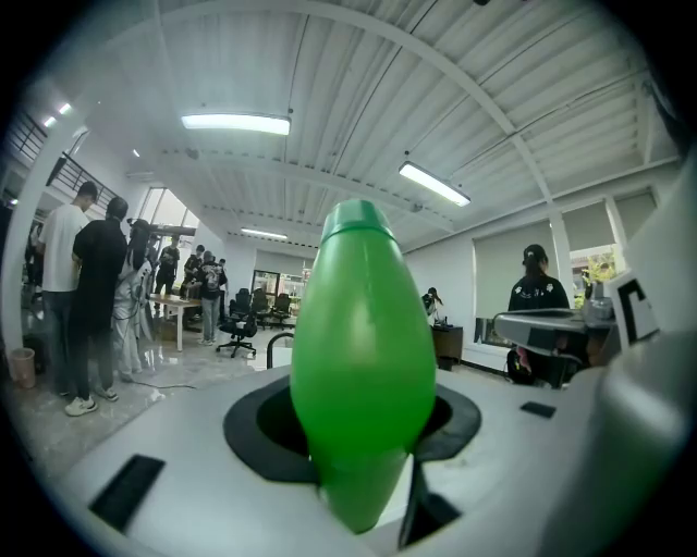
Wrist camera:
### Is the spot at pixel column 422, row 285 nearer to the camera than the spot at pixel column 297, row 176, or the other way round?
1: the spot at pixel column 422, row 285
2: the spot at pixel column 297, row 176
2

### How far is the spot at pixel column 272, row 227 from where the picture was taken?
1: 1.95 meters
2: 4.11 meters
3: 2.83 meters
2

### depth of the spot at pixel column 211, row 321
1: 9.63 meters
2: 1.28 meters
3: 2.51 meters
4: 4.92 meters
3

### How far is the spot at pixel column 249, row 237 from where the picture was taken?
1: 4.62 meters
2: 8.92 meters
1

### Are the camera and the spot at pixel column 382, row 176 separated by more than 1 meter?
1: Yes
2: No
1

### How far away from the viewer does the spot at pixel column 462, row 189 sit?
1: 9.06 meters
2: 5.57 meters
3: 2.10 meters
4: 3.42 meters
3

